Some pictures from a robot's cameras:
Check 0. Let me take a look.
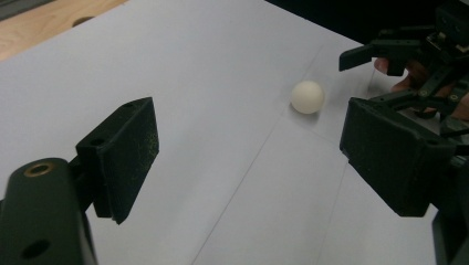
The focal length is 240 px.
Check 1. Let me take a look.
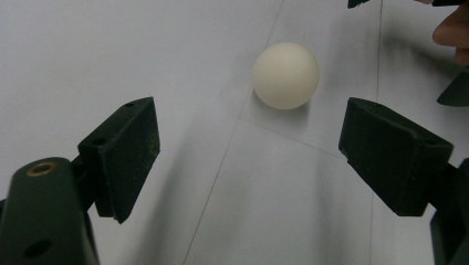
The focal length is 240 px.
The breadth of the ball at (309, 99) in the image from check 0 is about 1.5 inches.
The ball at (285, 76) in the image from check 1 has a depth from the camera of 5.1 inches.
